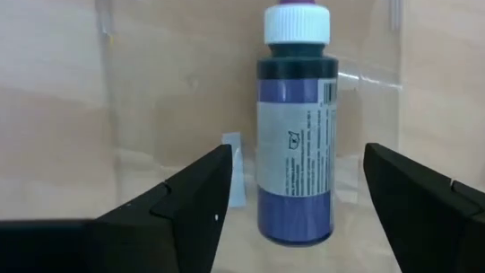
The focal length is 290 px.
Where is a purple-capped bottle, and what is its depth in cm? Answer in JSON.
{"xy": [298, 73], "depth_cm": 11.2}
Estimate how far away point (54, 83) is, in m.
0.139
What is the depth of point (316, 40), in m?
0.115
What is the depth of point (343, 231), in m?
0.162
